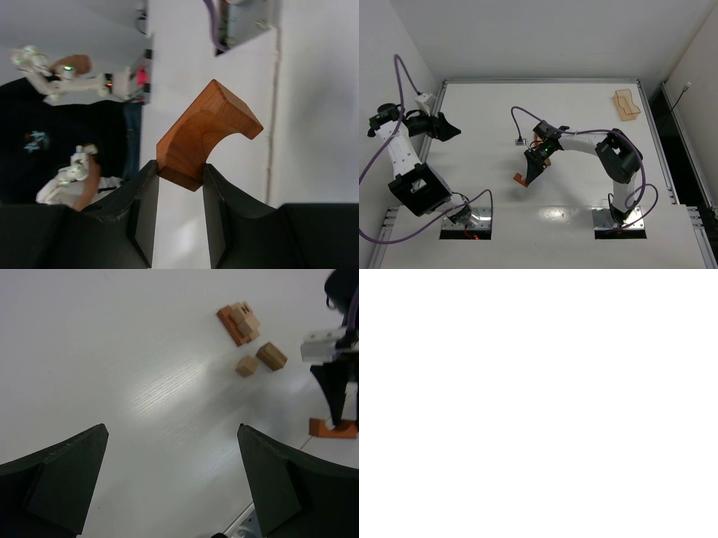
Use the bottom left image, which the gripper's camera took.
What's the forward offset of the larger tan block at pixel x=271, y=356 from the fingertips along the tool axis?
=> 30.0 cm
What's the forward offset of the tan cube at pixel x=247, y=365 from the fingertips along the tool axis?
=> 26.4 cm
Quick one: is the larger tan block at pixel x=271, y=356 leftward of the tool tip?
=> no
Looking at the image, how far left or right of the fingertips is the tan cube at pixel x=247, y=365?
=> right by 14.2 cm
